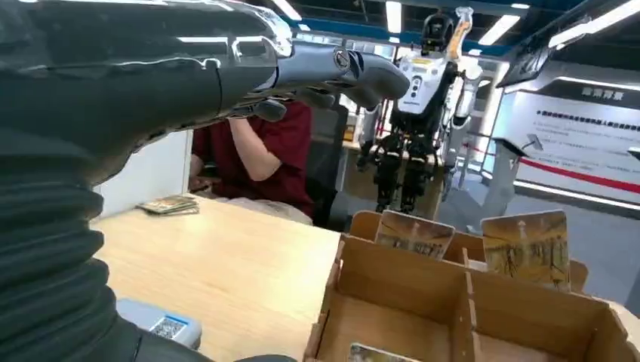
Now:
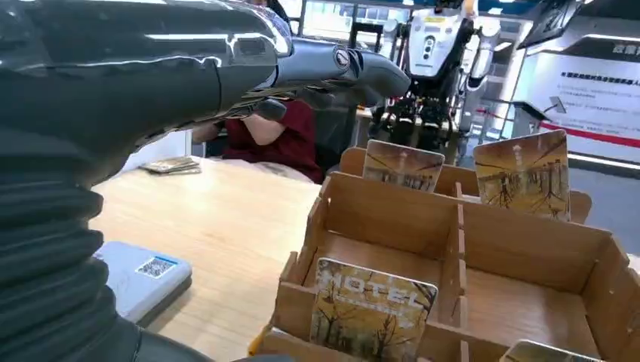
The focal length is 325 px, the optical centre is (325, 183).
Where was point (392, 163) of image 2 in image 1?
[405, 231]
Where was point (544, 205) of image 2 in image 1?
[546, 275]
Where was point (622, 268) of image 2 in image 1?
[621, 340]
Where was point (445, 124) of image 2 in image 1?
[431, 158]
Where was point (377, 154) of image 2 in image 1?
[391, 224]
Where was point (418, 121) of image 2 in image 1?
[405, 155]
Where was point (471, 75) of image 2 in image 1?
[456, 114]
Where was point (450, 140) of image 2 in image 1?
[436, 174]
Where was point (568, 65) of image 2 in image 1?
[543, 104]
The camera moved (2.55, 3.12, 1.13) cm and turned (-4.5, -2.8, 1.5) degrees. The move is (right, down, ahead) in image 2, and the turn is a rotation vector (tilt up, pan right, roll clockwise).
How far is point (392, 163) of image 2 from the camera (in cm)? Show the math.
Match in image 1: (405, 231)
Lens distortion: small
With the camera's turn undone = (405, 231) rotated by (4.5, 2.8, -1.5) degrees = (422, 203)
Shift in y = 203 - 163 = 40 px
Pixels from centre = 203 - 183 = 20 px
Depth = (focal length * move down - pixels from centre * move ahead) / shift = (325 * 3.12 - 20 * 1.13) / 40 = (1014 - 22.6) / 40 = 991.4 / 40 = 24.8 cm
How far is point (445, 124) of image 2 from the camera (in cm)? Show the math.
Match in image 1: (431, 158)
Lens distortion: small
With the camera's turn undone = (431, 158) rotated by (4.5, 2.8, -1.5) degrees = (449, 128)
Shift in x = 449 - 445 = 4 px, too small to triangulate
Estimated depth ~ 192.9 cm
